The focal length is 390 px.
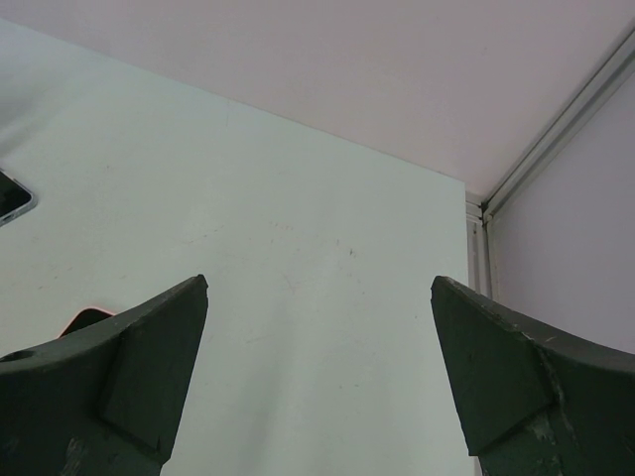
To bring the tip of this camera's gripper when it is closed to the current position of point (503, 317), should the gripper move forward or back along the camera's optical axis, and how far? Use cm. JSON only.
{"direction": "back", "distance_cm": 5.1}

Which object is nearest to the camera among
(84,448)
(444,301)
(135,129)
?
(84,448)

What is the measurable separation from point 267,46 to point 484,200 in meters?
0.442

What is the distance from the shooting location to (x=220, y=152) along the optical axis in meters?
0.569

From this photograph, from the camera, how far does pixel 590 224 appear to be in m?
0.458

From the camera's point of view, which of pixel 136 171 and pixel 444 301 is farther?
pixel 136 171

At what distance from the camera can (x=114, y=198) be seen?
0.477 m

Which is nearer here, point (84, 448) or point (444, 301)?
point (84, 448)

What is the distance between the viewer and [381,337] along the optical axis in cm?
45.0

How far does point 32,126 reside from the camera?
514 millimetres

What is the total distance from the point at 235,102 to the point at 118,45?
0.203 metres

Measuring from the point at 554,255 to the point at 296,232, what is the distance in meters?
0.338

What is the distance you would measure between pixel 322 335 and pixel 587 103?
473mm

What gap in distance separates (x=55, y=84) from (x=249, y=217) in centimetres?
36.9

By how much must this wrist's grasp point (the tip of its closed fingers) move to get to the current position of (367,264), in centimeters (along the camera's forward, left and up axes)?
(36.1, -6.1, -1.4)

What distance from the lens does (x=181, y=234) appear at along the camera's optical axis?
0.469 meters

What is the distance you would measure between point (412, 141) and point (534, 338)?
1.931ft

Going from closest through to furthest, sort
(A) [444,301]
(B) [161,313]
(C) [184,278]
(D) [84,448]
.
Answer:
1. (D) [84,448]
2. (B) [161,313]
3. (A) [444,301]
4. (C) [184,278]

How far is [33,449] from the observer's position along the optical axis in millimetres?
63

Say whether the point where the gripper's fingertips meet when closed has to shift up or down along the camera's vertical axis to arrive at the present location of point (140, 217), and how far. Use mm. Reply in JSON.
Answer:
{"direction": "up", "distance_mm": 45}

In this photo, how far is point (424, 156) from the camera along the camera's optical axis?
2.133 ft

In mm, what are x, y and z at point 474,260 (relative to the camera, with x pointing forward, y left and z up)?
(598, -236, -30)

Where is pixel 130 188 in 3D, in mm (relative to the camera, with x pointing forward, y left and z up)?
(491, 244, 66)

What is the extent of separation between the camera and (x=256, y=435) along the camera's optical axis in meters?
0.356

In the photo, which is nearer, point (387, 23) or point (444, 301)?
point (444, 301)

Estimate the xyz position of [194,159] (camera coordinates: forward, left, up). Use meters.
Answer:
(0.549, 0.180, 0.116)

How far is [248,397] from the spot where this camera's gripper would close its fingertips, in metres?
0.272
